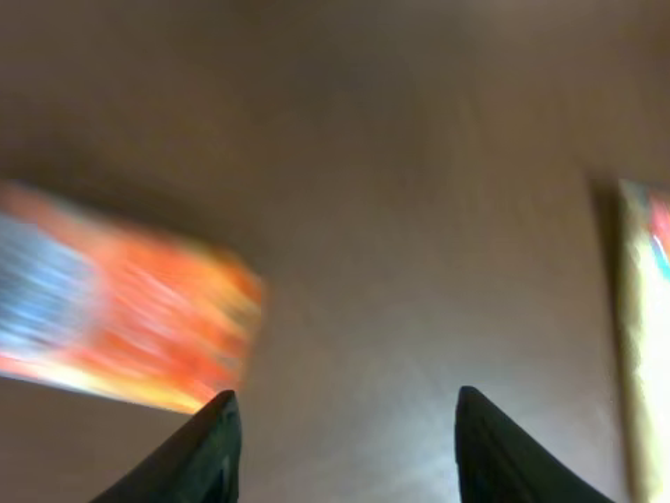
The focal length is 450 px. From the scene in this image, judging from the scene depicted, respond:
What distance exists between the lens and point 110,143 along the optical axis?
0.17 metres

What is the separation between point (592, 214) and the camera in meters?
0.29

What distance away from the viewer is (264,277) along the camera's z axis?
0.19m

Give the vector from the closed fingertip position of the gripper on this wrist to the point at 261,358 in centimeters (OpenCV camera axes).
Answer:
(-3.2, 0.9, 8.9)

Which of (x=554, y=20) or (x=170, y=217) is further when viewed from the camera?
(x=554, y=20)

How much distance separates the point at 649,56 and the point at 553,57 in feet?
0.43

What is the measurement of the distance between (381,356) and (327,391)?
0.03m

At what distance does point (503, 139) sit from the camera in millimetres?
266

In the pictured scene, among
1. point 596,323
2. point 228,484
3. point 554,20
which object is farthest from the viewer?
point 554,20

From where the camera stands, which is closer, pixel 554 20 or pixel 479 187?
pixel 479 187

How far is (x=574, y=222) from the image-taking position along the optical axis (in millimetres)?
285

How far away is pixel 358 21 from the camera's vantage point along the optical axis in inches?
9.04

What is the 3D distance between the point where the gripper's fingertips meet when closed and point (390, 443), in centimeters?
12.4

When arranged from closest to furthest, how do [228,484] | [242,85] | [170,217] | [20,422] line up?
[228,484] < [20,422] < [170,217] < [242,85]

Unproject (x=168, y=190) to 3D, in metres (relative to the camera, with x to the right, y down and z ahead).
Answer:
(-0.064, -0.023, 0.177)

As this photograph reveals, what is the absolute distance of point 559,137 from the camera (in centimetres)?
29.1

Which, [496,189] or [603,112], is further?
[603,112]

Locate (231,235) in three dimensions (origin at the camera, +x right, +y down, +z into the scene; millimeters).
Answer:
(-42, -6, 185)

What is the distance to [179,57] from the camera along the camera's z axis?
0.19m

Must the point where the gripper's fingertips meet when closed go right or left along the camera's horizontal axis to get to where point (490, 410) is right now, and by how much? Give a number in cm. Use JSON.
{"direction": "right", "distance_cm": 2.5}

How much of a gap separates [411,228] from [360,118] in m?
0.06

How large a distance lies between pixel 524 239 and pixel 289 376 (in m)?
0.16

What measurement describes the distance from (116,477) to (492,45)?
0.953 feet

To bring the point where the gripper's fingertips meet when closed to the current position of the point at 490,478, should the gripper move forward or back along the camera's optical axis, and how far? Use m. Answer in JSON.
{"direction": "back", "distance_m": 0.023}

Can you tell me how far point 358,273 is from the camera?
8.24 inches

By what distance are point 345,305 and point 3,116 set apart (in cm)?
14.4

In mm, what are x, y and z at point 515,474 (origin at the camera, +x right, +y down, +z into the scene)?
(25, 31, 61)
